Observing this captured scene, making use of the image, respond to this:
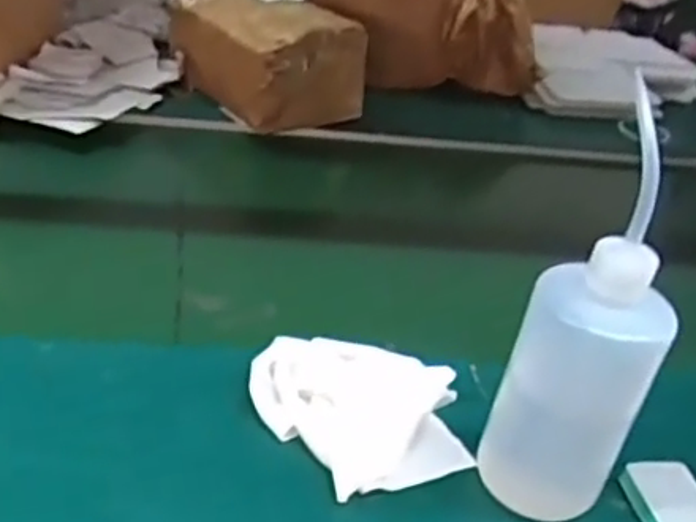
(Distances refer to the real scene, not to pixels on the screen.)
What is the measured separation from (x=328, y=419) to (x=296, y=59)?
0.466 m

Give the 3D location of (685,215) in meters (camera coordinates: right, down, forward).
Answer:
(0.440, -0.059, 1.218)

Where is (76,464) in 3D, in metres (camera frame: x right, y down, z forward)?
(-0.159, 0.119, 0.511)

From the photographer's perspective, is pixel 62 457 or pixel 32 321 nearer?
pixel 62 457

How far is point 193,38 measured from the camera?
0.996 meters

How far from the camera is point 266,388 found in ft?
1.888

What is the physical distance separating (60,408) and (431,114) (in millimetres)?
732

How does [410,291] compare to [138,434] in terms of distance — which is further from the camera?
[410,291]

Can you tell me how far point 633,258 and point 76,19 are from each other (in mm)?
836

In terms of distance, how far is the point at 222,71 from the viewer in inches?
37.76

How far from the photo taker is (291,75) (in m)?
0.920

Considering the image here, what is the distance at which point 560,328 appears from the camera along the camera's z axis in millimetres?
491

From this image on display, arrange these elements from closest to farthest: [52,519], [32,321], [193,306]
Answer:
[52,519]
[193,306]
[32,321]

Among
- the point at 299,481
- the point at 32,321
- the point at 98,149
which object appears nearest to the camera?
the point at 299,481

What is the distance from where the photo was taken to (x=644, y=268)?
48.5 centimetres

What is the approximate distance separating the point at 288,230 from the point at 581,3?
137.0 centimetres

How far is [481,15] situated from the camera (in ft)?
3.582

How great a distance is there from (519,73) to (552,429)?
2.269 feet

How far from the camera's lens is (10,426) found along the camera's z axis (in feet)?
1.726

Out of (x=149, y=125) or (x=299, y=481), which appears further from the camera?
(x=149, y=125)

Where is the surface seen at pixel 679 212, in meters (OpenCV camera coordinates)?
(0.433, -0.063, 1.220)

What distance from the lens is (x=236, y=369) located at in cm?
60.1

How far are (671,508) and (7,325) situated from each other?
80.1 cm
